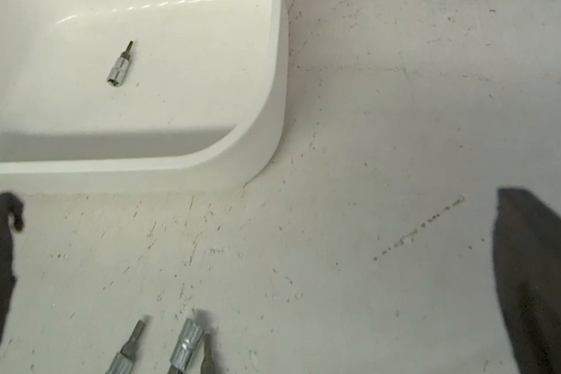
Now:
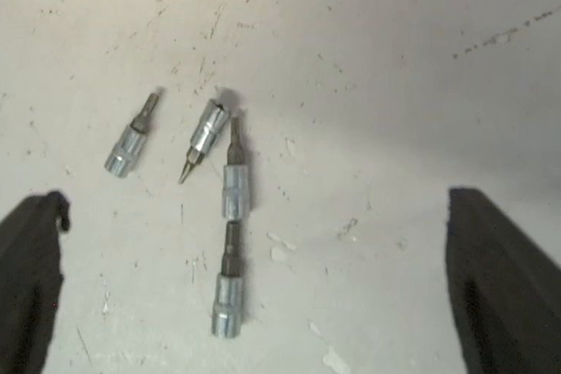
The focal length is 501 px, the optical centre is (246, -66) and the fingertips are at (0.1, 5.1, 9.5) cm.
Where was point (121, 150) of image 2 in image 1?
out of view
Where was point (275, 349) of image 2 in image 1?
out of view
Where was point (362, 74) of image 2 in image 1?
[308, 283]
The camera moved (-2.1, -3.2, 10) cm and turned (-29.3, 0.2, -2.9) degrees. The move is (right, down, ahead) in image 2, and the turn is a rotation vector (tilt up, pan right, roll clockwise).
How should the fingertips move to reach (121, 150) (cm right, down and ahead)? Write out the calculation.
In image 1: out of view, so can't triangulate
Depth ~ 20.9 cm
Right of the camera ~ -5.2 cm
Down from the camera ~ 8.4 cm
From the fingertips = (right, down, depth) - fingertips = (-5.2, 8.4, 20.9) - (0.1, 5.1, 9.5) = (-5.3, 3.3, 11.4) cm
Is that point where the fingertips would close? no
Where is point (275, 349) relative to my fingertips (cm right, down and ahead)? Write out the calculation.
In image 1: out of view, so can't triangulate
Depth ~ 18.3 cm
Right of the camera ~ 1.1 cm
Down from the camera ~ 14.2 cm
From the fingertips = (right, down, depth) - fingertips = (1.1, 14.2, 18.3) - (0.1, 5.1, 9.5) = (1.0, 9.1, 8.8) cm
Is that point where the fingertips would close? no
